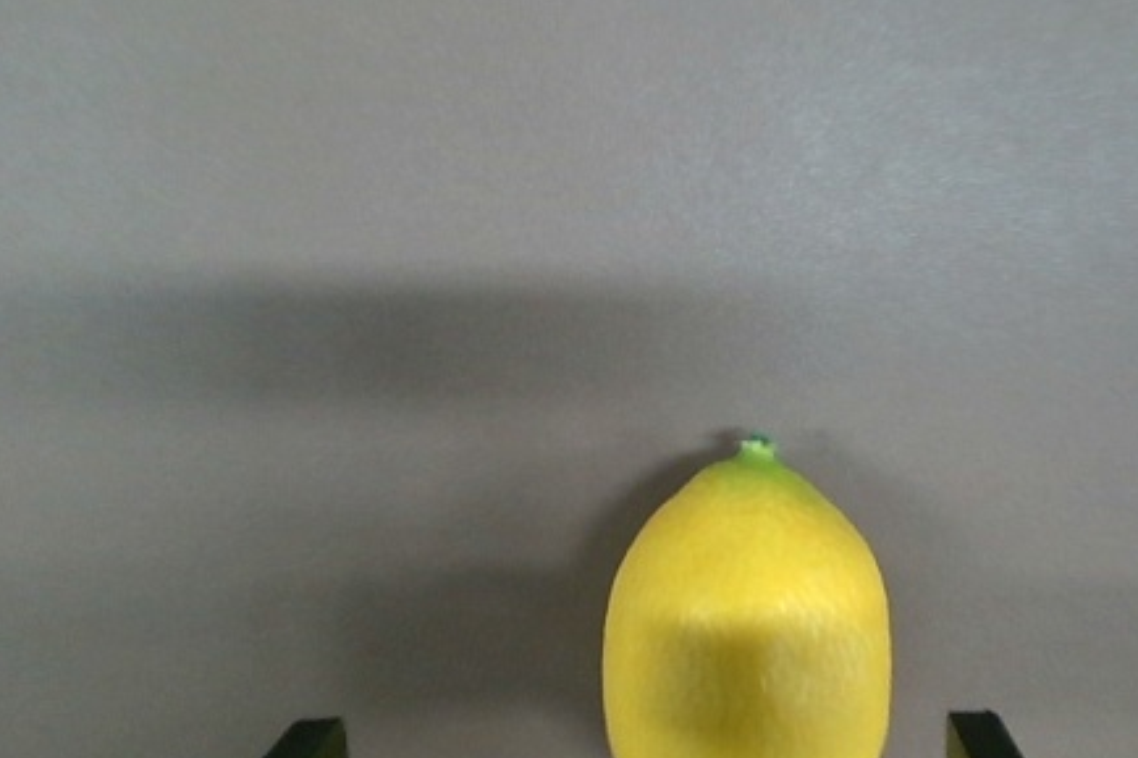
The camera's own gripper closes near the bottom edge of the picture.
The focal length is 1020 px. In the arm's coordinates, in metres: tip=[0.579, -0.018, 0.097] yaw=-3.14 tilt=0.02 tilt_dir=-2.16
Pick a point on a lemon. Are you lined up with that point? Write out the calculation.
Lemon: pixel (745, 659)
Where the gripper would land: (659, 640)
Offset right in the image: about 0.017 m
Offset up in the image: about -0.002 m
Image right, in the arm's axes = (cos(yaw), sin(yaw)) = (cos(-3.14), sin(-3.14)) = (-1.000, -0.002)
Image up, in the arm's axes = (-sin(yaw), cos(yaw)) = (0.002, -1.000)
Move = offset right * image right + offset up * image up = 0.017 * (-1.000, -0.002) + (-0.002) * (0.002, -1.000) = (-0.017, 0.002) m
New position = tip + move = (0.579, -0.018) + (-0.017, 0.002) = (0.562, -0.016) m
Length of the move = sqrt((-0.017)^2 + 0.002^2) = 0.017 m
Lined up (within 0.02 m)? 0.017 < 0.02, so yes
